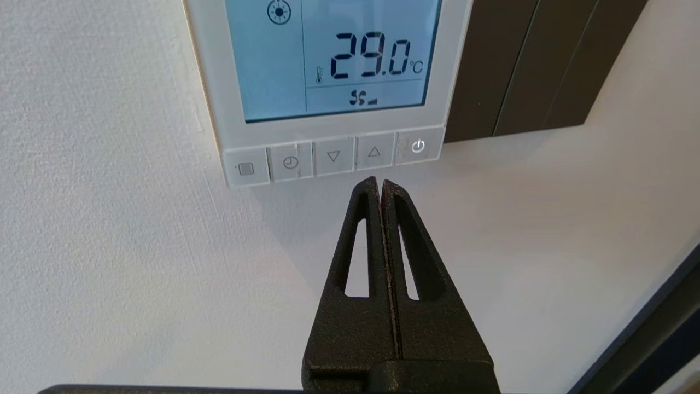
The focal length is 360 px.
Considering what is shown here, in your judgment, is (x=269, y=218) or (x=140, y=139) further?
(x=269, y=218)

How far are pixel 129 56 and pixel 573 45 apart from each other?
0.169 metres

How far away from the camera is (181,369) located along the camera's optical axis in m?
0.214

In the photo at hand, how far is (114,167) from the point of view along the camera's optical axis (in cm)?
13.3

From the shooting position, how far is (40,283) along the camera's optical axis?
152 mm

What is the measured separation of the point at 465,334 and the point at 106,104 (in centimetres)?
13.1

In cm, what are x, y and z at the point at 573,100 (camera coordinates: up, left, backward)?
(4.9, -10.6, -16.8)

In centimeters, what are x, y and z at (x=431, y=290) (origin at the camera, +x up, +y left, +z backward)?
(-2.3, -2.1, -9.3)

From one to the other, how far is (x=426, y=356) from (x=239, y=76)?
96mm

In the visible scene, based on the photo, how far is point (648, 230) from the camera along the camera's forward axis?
289 millimetres

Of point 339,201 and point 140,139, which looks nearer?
point 140,139

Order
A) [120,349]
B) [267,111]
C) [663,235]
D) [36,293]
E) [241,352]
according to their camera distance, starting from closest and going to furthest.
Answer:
[267,111]
[36,293]
[120,349]
[241,352]
[663,235]

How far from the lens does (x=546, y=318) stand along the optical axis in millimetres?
328

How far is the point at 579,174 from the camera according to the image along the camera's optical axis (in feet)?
0.718

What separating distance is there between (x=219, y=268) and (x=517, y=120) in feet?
0.529

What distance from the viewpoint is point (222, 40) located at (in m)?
0.104

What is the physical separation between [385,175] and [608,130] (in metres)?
0.138

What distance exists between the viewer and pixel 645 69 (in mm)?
182

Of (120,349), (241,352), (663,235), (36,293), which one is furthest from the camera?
(663,235)

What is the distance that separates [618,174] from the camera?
9.10 inches

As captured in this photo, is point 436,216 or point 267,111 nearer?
point 267,111

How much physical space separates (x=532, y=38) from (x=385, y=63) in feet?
0.208

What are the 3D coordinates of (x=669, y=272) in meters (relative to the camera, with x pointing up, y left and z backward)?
(-0.069, -0.324, -0.359)
